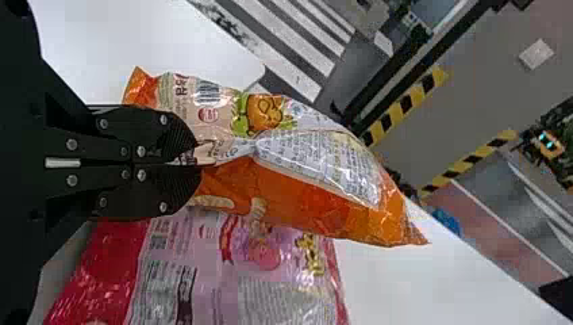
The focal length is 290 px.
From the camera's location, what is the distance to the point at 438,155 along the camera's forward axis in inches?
84.78

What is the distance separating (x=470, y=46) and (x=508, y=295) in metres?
1.673

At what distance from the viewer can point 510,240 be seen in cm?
301.0

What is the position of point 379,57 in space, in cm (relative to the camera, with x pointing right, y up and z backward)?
(158.2, 186.4, -526.5)

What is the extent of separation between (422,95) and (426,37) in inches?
14.60

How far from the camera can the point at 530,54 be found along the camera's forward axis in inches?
66.96

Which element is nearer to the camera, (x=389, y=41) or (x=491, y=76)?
(x=491, y=76)

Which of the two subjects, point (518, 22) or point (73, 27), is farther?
point (518, 22)

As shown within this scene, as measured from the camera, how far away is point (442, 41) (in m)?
1.138

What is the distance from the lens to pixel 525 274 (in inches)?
105.62

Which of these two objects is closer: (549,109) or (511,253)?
(549,109)

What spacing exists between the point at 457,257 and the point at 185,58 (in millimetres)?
593

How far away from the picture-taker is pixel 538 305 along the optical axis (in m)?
0.642

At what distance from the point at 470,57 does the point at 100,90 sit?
6.871 ft

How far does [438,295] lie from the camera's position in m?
0.465

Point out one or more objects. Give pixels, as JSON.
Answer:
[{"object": "orange bag", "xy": [304, 203]}, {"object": "pink snack bag", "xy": [237, 270]}]

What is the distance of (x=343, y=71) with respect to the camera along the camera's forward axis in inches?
137.07

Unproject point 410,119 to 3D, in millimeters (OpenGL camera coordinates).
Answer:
(854, 297, -2102)
